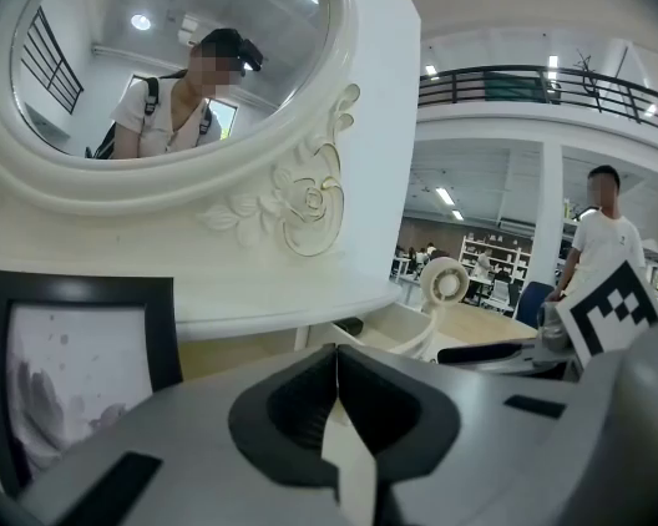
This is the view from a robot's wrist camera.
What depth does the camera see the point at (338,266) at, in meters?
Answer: About 0.355 meters from the camera.
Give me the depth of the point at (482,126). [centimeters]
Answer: The point at (482,126) sits about 152.7 centimeters away.
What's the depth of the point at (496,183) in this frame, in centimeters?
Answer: I'd estimate 276.3 centimeters.
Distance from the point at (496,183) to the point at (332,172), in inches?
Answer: Around 172.0 inches, point to point.
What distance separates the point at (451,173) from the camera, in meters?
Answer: Roughly 3.214 meters from the viewpoint.
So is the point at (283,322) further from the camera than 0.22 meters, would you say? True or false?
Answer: False.
